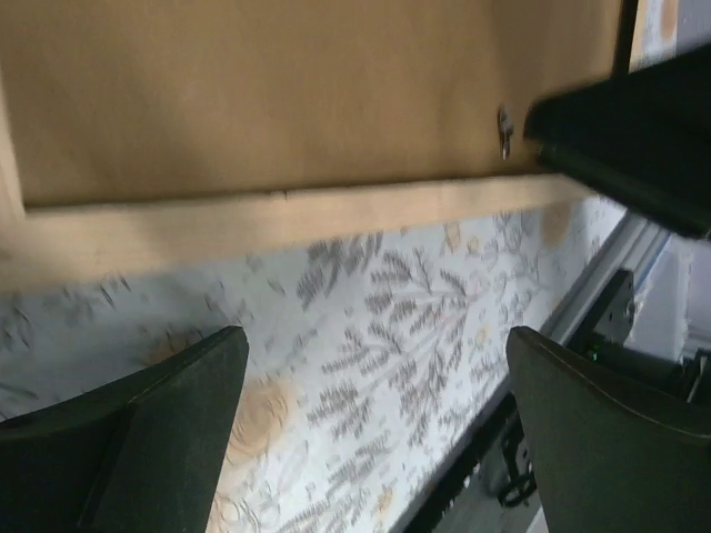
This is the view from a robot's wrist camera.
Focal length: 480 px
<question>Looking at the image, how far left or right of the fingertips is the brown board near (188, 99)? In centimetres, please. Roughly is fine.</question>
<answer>left 5 cm</answer>
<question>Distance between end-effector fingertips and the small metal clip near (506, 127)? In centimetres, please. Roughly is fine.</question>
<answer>around 13 cm</answer>
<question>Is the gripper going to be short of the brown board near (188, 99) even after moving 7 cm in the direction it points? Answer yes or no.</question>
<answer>no</answer>
